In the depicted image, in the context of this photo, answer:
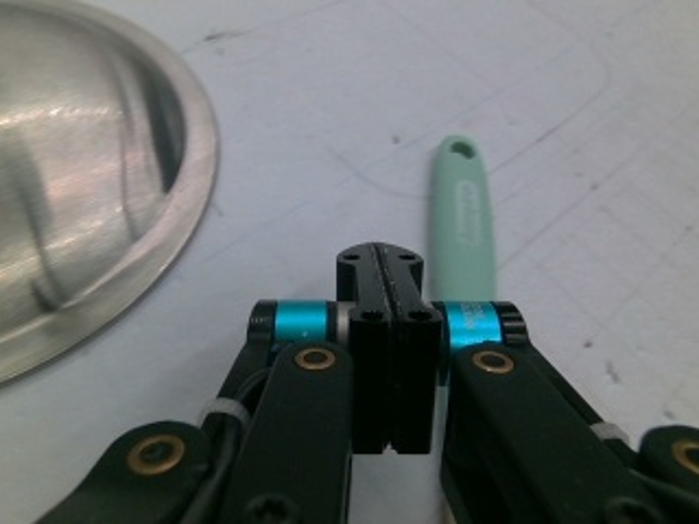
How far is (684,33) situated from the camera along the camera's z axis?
239 millimetres

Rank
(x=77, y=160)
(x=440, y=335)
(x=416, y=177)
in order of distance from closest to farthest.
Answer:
1. (x=440, y=335)
2. (x=77, y=160)
3. (x=416, y=177)

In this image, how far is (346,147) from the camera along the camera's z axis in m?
0.156

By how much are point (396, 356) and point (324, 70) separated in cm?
13.0

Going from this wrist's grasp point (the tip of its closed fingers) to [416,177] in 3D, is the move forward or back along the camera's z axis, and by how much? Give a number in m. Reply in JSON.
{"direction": "forward", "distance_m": 0.041}

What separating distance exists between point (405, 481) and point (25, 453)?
0.081 meters

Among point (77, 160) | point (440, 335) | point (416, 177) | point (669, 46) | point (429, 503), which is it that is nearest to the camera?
point (440, 335)

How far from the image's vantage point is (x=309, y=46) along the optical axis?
180 millimetres

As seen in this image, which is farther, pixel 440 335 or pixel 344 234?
pixel 344 234

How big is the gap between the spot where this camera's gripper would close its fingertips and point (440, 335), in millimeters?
38

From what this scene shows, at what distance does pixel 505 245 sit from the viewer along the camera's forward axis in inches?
5.78

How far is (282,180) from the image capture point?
0.473 ft

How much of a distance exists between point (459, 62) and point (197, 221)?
12.7 cm

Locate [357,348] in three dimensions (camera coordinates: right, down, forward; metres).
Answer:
(0.001, 0.014, 0.078)

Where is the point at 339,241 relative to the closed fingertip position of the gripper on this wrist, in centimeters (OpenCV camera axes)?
(-0.8, -1.3, 2.3)

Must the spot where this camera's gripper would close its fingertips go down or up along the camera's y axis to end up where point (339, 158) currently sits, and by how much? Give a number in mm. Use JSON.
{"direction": "up", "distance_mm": 41}

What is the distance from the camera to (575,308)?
13.9 centimetres

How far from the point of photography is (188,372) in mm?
109

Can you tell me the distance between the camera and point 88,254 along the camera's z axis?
0.115 metres

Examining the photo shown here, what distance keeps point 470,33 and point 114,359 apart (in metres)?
0.188

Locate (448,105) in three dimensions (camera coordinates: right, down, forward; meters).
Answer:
(0.037, -0.058, 0.177)

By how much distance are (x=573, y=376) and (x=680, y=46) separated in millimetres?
195

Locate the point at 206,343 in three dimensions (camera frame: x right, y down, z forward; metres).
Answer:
(-0.035, 0.020, 0.113)

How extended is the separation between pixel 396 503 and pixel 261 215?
0.082m

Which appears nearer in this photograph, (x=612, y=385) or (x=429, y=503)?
(x=429, y=503)

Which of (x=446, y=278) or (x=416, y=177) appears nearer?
(x=446, y=278)

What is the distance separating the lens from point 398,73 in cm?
18.2
